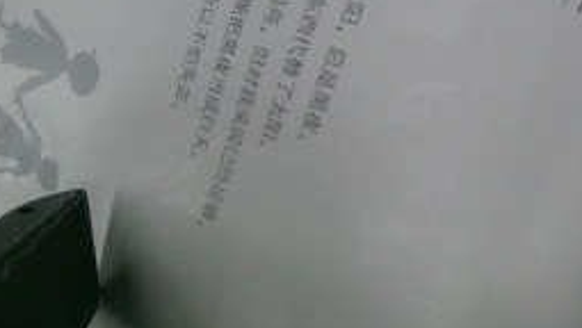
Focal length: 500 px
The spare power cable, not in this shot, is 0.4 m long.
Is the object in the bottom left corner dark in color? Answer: Yes, it's nearly black.
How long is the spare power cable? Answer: The spare power cable is 0.4 m long.
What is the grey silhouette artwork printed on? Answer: On the pale grey, page-like surface.
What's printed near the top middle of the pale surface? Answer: Several slanted lines of dark Chinese characters are printed there.
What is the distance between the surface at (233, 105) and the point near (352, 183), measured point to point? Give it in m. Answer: 0.022 m
